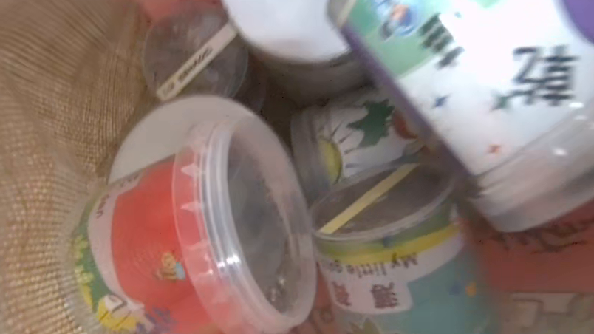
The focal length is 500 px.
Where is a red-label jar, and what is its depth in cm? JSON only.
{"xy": [193, 242], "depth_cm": 13.6}
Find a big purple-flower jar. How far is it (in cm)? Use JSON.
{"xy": [546, 26], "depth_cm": 12.0}
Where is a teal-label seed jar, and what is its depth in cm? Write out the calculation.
Position in the image: (400, 303)
Edge pixels: (333, 316), (483, 275)
Apparent size = √((483 - 333)² + (316 - 275)²) = 156 px
Physical size ≈ 5.1 cm
Depth = focal length · physical size / apparent size = 500 · 5.1 / 156 = 16.3 cm
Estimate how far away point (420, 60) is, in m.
0.14
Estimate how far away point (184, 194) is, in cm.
13.8
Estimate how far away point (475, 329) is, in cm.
15.8
